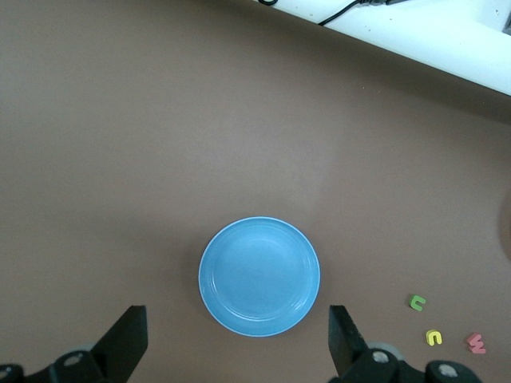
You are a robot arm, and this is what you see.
| the blue plate - width | 7.7 in |
